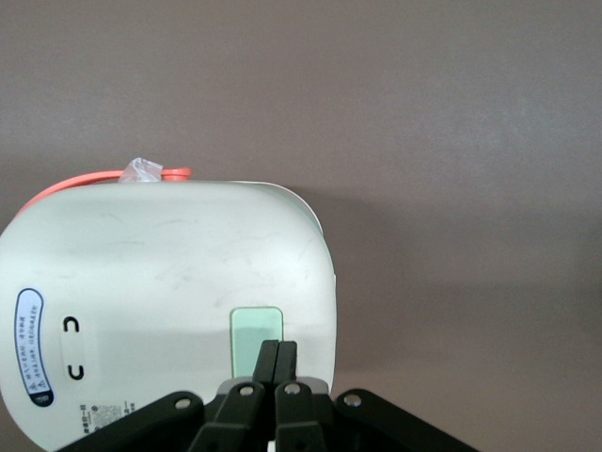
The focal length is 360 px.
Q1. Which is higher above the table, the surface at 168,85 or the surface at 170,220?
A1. surface at 170,220

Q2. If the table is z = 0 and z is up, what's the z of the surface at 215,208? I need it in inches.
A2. 7.0

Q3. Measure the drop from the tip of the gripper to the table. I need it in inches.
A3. 8.0

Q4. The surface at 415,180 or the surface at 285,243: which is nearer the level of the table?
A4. surface at 415,180

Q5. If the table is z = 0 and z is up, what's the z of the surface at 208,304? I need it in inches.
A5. 7.3

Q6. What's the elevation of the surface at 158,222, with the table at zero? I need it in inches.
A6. 7.1

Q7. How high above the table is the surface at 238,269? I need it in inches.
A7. 7.2

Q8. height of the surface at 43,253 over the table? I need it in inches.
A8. 7.3

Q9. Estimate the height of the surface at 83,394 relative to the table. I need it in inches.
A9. 7.2

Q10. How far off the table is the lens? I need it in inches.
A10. 13.8

